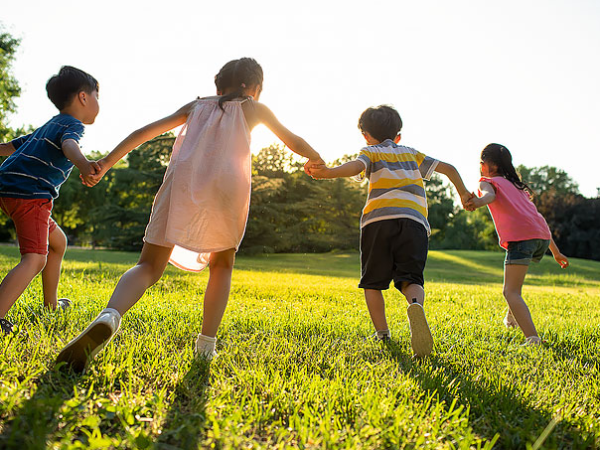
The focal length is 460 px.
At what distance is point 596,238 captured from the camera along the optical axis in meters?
38.0

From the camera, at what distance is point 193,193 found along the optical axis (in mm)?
2544

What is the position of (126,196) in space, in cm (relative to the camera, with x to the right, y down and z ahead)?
(-1388, -231, 3640)

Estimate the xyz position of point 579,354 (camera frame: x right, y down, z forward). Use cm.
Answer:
(207, 96, 347)

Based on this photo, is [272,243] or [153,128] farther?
[272,243]

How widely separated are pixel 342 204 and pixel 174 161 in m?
30.9

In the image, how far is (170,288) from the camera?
6.10 m

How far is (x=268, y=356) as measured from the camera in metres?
2.65

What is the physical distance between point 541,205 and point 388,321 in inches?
1620

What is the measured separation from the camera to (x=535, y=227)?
4049mm

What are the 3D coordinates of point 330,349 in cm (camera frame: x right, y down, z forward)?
(20, 81, 300)

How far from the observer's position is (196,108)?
2.78 metres

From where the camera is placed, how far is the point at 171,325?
132 inches

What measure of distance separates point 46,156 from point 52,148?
0.07 m

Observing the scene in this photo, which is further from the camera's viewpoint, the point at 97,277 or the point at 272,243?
the point at 272,243

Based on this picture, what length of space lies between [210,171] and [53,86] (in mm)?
1511

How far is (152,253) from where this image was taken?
2.56m

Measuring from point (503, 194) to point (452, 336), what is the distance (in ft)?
4.46

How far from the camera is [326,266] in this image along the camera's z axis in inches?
772

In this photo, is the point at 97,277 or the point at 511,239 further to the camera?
the point at 97,277

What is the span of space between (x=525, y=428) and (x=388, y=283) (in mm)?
1640

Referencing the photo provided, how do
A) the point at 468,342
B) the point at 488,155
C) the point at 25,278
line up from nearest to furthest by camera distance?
the point at 25,278, the point at 468,342, the point at 488,155

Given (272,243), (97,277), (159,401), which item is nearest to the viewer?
(159,401)
